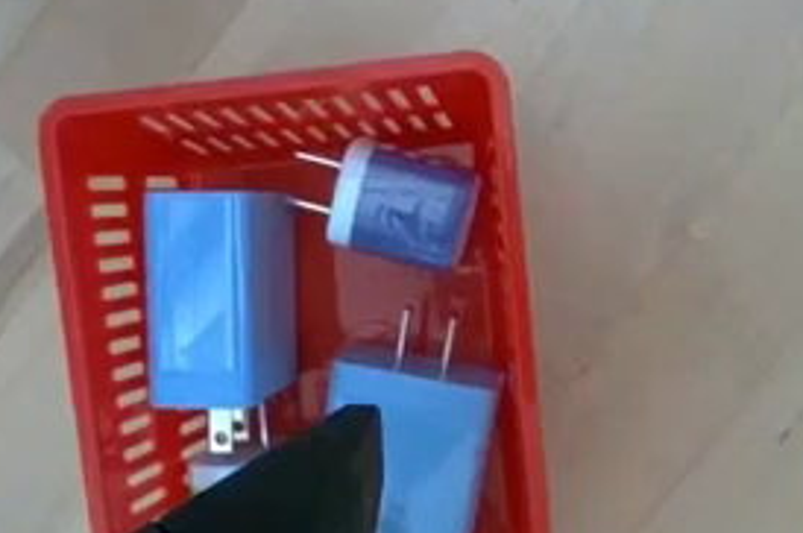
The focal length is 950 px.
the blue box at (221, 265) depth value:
23.2 centimetres
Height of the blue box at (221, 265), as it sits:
5.2 centimetres
